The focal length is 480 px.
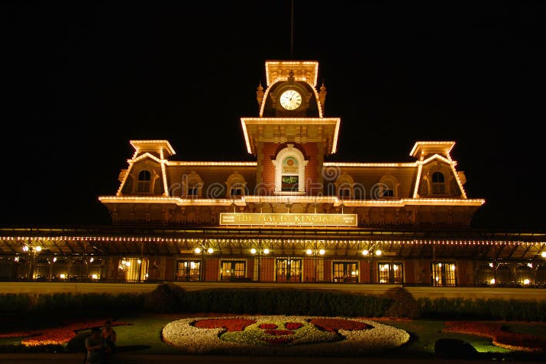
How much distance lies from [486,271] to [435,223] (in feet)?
16.3

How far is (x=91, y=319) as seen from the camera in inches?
746

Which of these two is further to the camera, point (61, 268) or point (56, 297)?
point (61, 268)

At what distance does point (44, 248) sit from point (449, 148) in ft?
98.1

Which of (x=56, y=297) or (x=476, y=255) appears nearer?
(x=56, y=297)

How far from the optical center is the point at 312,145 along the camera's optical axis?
1457 inches

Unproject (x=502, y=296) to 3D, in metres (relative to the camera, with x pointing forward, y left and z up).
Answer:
(22.06, -10.67, -5.30)

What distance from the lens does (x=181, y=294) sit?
21.6 metres

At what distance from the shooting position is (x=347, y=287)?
2287 centimetres

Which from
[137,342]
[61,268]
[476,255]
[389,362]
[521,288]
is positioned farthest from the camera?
[61,268]

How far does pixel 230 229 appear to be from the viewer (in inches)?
1142

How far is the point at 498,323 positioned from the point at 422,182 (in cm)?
1766

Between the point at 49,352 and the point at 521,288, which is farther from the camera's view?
the point at 521,288

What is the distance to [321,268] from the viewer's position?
33.0 metres

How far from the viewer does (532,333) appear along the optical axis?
17.6 metres

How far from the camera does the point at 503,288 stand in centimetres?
2217

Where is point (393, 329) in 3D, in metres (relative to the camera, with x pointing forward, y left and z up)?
(16.67, -4.21, -5.13)

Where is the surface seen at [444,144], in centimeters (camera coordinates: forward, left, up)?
(3741, -1348, 297)

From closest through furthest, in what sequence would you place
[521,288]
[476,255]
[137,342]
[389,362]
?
[389,362], [137,342], [521,288], [476,255]

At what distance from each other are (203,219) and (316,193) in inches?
346

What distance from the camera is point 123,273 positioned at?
1288 inches

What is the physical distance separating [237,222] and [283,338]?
18539 mm

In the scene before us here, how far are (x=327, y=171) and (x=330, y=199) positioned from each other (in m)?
4.27
